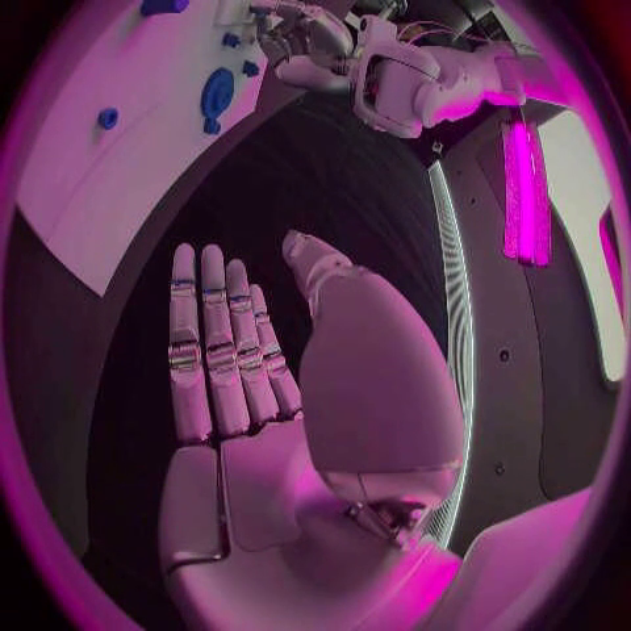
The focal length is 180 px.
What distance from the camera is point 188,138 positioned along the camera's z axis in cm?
16.2
